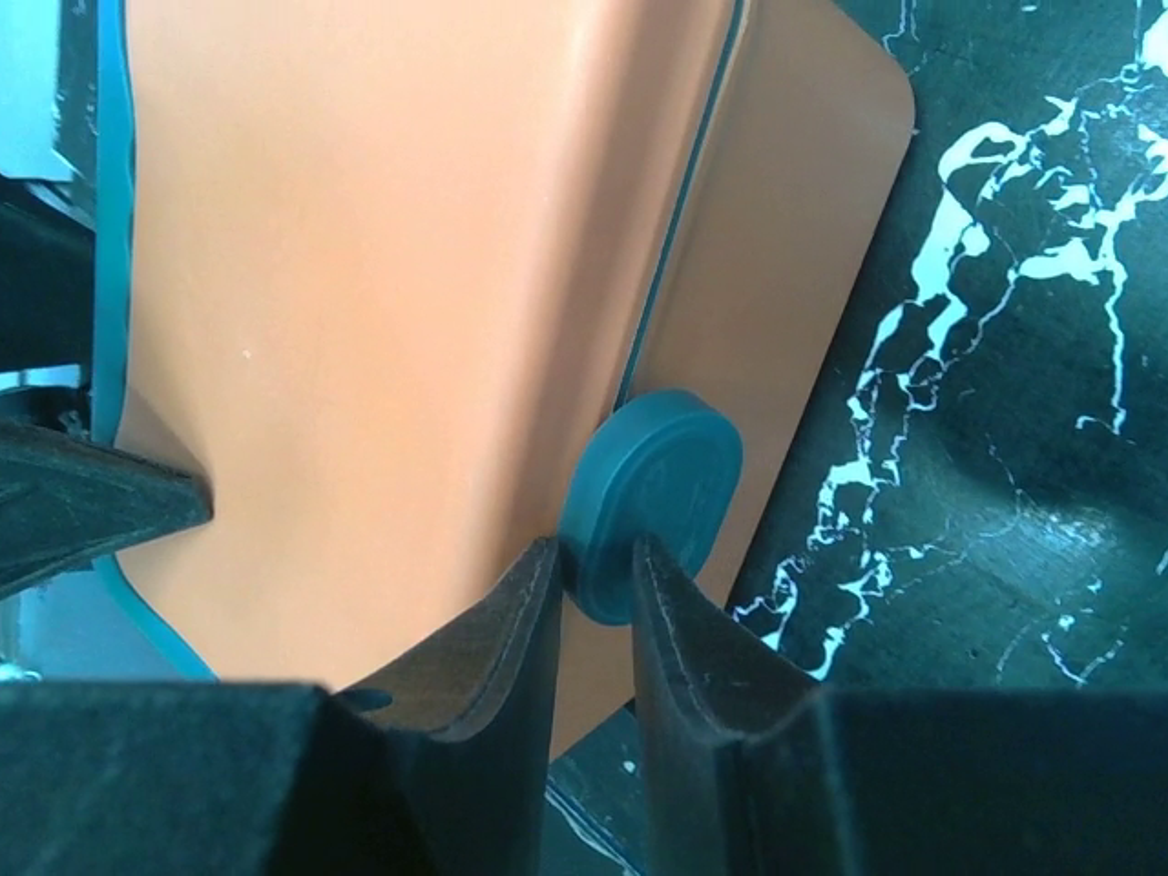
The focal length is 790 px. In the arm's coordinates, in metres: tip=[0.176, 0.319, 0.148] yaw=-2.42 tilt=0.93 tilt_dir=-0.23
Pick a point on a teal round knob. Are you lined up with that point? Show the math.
Teal round knob: pixel (656, 482)
Going straight down, the gripper lands at: (843, 450)
Error right in the picture ~ 0.011 m, ignoring height (the point only appears left of the landing spot because of the viewpoint)
Error up in the picture ~ 0.013 m, ignoring height (the point only appears below the landing spot because of the viewpoint)
Picture right, in the arm's axes = (cos(yaw), sin(yaw)) = (cos(-2.42), sin(-2.42)) = (-0.751, -0.661)
Picture up, in the arm's axes = (-sin(yaw), cos(yaw)) = (0.661, -0.751)
Move = error right * picture right + error up * picture up = 0.011 * (-0.751, -0.661) + 0.013 * (0.661, -0.751) = (0.000, -0.017) m
Goal = tip + move = (0.176, 0.319) + (0.000, -0.017) = (0.176, 0.302) m
Length of the move = sqrt(0.000**2 + (-0.017)**2) = 0.017 m
Lined up (within 0.02 m)? 0.017 < 0.02, so yes
